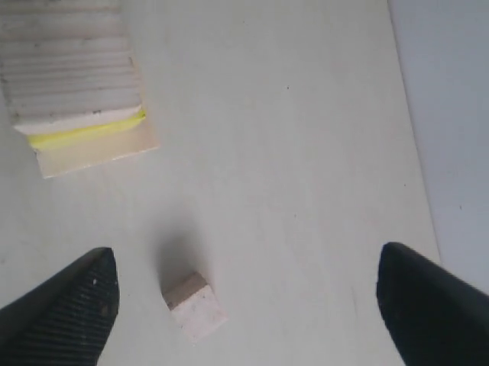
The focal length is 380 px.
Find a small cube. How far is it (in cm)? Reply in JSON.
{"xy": [197, 313], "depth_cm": 33.1}
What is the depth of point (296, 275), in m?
0.415
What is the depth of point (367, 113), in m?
0.453
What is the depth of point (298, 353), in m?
0.415
